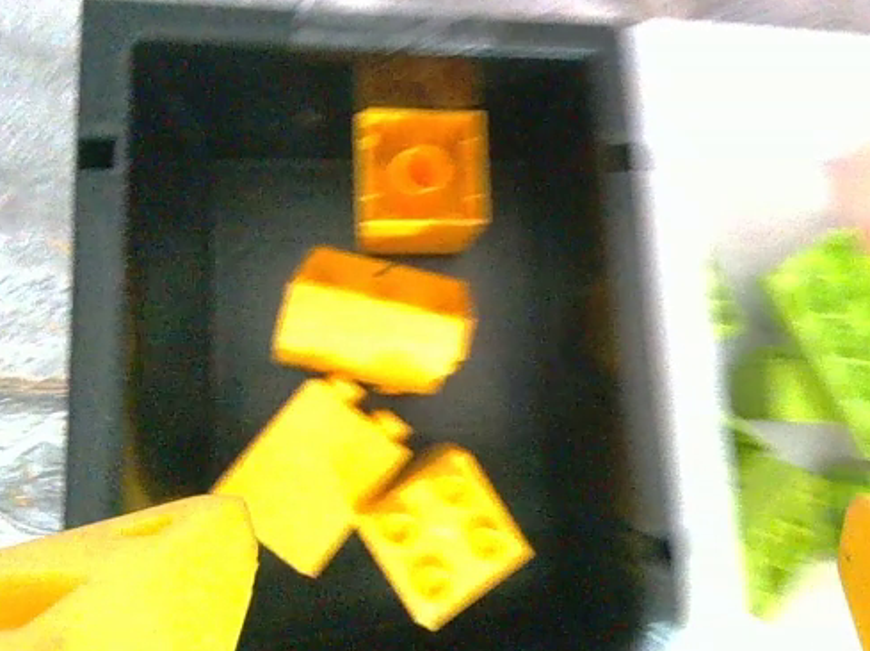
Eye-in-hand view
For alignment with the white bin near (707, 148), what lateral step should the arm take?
Close to 56 millimeters right.
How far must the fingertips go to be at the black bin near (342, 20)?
118 millimeters in a straight line.
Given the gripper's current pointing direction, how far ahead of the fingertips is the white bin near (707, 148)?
Close to 170 millimeters.
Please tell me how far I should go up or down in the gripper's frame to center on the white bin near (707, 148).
Roughly 6 millimeters up.
